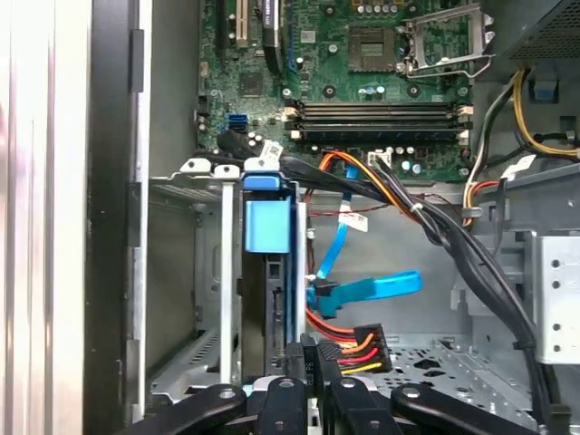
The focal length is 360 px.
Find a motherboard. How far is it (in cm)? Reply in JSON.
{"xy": [301, 74], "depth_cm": 32.4}
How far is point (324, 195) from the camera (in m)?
0.331
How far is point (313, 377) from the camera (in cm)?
14.4
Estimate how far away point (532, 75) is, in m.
0.312
